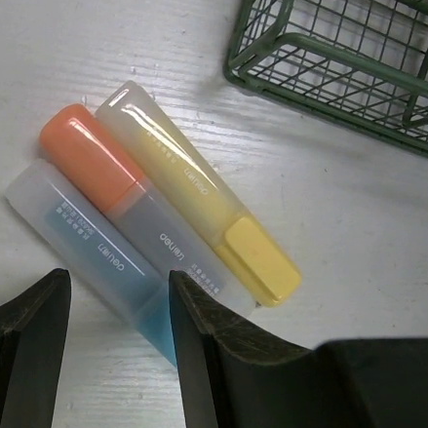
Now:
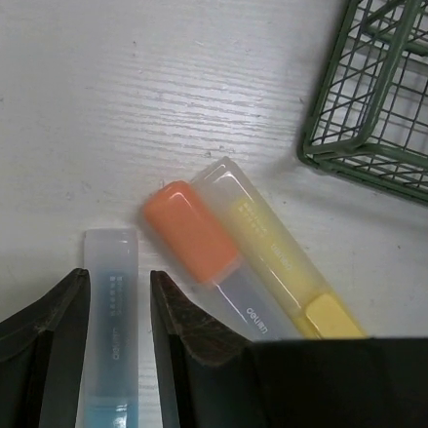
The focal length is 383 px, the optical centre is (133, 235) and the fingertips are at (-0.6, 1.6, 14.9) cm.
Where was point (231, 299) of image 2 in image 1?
[142, 226]
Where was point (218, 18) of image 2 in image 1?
out of view
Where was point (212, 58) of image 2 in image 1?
out of view
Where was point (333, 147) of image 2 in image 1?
[254, 48]
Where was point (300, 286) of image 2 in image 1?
[217, 210]
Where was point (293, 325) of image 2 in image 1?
[213, 253]
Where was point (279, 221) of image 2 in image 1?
[190, 145]
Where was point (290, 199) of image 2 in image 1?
[217, 120]
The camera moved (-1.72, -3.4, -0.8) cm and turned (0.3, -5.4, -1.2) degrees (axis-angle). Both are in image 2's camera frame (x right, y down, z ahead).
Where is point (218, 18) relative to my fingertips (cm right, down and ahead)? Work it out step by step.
In image 1: out of view, so can't triangulate
Depth ≈ 16.9 cm
Right of the camera = (x − centre x) × depth ÷ focal length = (218 − 133) × 16.9 ÷ 383 = 3.8 cm
Down from the camera = (y − centre y) × depth ÷ focal length = (18 − 235) × 16.9 ÷ 383 = -9.6 cm
From the fingertips = (right, down, depth) − fingertips = (3.8, -9.6, 16.9) − (-0.6, 1.6, 14.9) = (4.4, -11.2, 2.0) cm
Between the fingers? no
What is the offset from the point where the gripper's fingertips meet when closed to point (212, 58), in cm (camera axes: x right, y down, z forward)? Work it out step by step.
In image 1: out of view, so can't triangulate
Depth ≈ 17.1 cm
Right of the camera = (x − centre x) × depth ÷ focal length = (212 − 133) × 17.1 ÷ 383 = 3.5 cm
Down from the camera = (y − centre y) × depth ÷ focal length = (58 − 235) × 17.1 ÷ 383 = -7.9 cm
From the fingertips = (right, down, depth) − fingertips = (3.5, -7.9, 17.1) − (-0.6, 1.6, 14.9) = (4.1, -9.5, 2.2) cm
Between the fingers? no
